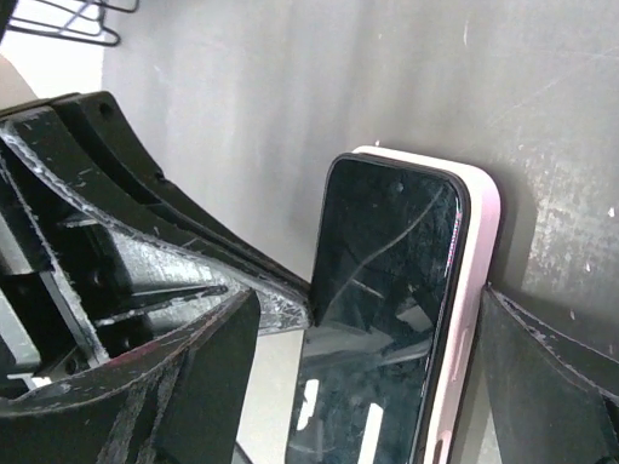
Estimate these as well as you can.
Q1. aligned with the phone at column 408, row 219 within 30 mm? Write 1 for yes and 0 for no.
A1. 1

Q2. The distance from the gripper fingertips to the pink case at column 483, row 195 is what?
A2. about 48 mm

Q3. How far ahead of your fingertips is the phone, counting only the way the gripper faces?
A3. about 22 mm

